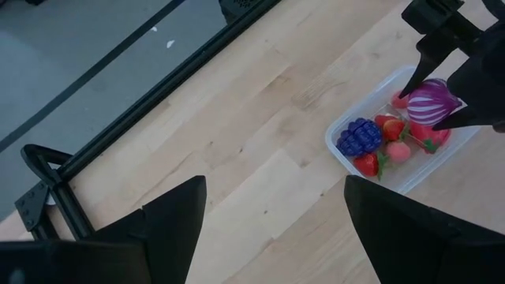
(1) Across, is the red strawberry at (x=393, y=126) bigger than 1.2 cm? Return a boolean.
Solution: True
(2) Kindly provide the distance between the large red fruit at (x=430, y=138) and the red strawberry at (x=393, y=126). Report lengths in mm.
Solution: roughly 46 mm
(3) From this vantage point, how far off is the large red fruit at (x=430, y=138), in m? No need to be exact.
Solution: Close to 0.32 m.
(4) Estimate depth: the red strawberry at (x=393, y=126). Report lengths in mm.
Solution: It's 336 mm away.
